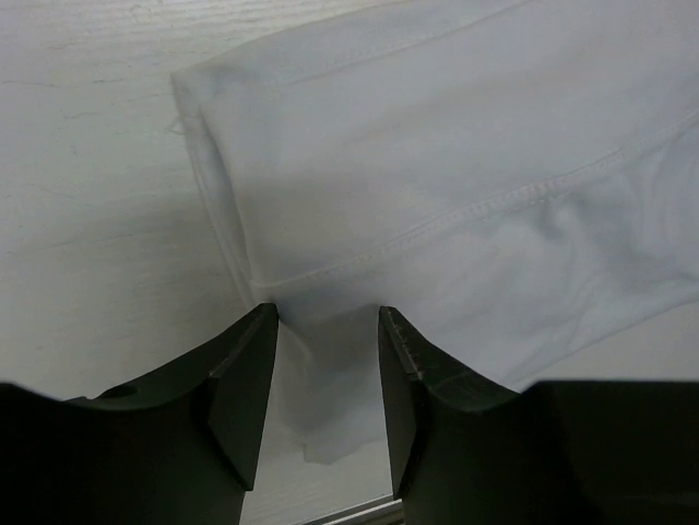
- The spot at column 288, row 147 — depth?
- 0.153 m
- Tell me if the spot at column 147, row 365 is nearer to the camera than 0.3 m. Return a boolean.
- true
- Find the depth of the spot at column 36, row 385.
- 0.169 m
